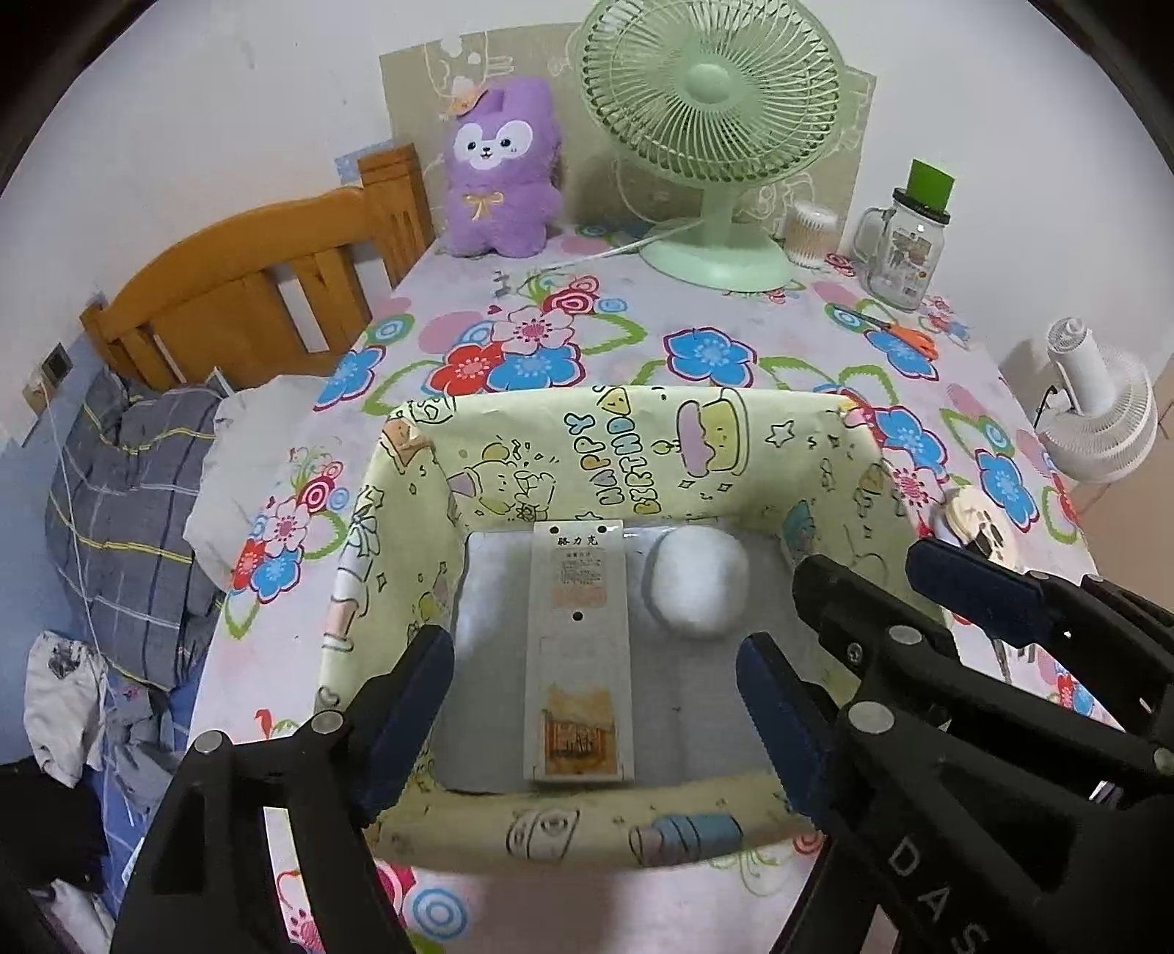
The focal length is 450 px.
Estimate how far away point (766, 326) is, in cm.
36.1
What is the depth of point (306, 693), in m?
0.194
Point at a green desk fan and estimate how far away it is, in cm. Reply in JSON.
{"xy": [709, 133], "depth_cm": 24.6}
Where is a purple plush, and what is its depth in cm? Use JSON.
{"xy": [503, 169], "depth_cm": 36.5}
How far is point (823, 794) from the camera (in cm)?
5.0
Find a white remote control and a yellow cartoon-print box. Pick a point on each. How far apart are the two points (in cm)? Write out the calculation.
White remote control: at (580, 646), depth ≈ 18.2 cm
Yellow cartoon-print box: at (624, 448), depth ≈ 18.6 cm
Difference across the image ≈ 8.4 cm
Depth difference = 18.6 − 18.2 = 0.4 cm
Straight-line distance = √(difference across the image² + depth difference²) = √(8.4² + 0.4²) = 8.4 cm
